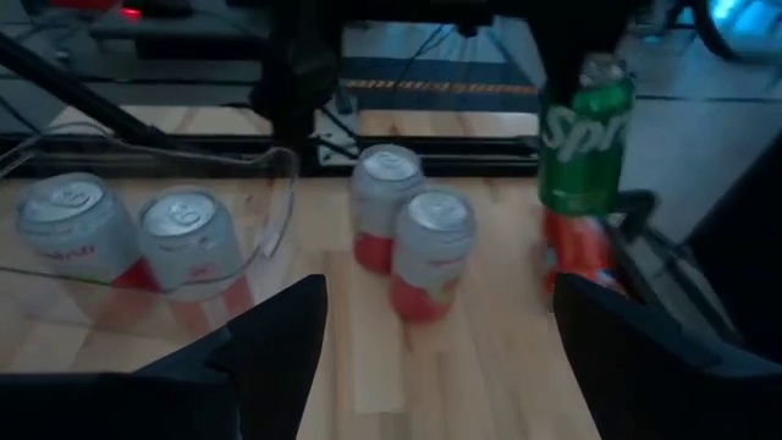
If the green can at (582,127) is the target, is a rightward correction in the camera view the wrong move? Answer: no
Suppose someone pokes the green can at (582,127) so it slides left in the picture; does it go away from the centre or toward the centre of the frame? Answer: toward the centre
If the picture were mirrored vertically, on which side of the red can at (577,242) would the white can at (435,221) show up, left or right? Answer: left
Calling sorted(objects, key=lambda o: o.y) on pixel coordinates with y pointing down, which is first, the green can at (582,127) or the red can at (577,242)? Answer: the green can
